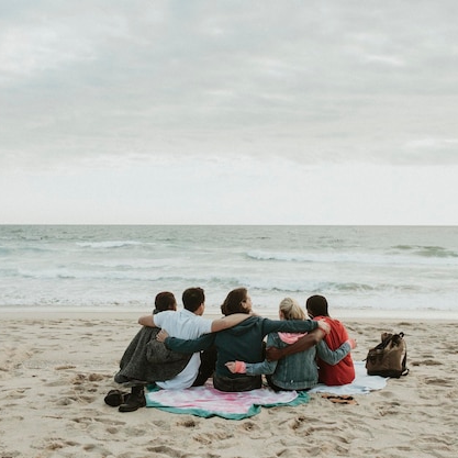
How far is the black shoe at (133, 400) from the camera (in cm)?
490.6
